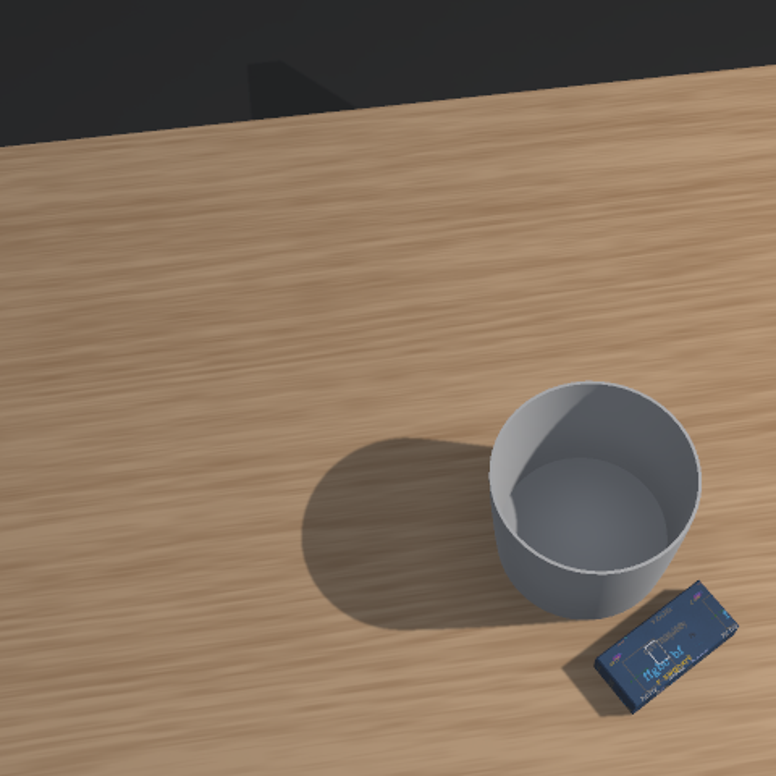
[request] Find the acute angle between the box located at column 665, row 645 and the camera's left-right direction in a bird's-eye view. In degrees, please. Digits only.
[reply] 35
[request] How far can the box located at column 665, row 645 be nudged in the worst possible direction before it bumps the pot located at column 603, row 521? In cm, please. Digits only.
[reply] 1
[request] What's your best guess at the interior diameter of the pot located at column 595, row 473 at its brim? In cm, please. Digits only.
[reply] 10
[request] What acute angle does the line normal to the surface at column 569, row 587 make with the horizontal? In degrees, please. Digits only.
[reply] 3
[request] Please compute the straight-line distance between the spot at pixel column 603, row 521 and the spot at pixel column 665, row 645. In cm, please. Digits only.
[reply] 8
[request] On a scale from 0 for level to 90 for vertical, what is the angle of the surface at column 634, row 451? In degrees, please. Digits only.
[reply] 86
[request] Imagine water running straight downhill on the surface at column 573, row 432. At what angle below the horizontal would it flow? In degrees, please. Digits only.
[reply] 86
